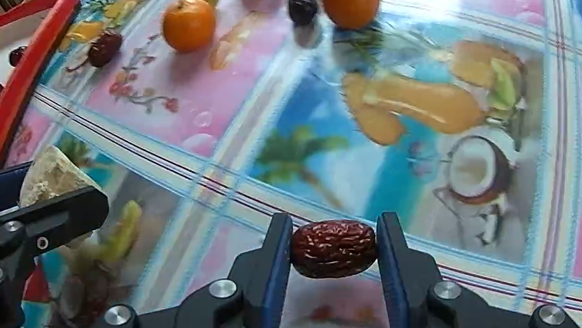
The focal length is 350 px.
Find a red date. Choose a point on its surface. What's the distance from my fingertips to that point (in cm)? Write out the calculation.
Where the fingertips would meet: at (335, 233), depth ~ 12.9 cm
Red date: at (334, 248), depth ~ 10.9 cm
Forward = object depth - fingertip depth = 10.9 - 12.9 = -2.0 cm
Right of the fingertips ~ 0.0 cm
Down from the fingertips ~ 0.0 cm
Total distance = sqrt(forward**2 + right**2 + down**2) = sqrt((-2.0)**2 + 0.0**2 + 0.0**2) = 2.0 cm
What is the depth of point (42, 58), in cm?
22.5
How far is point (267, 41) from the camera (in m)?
0.202
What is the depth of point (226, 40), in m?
0.208
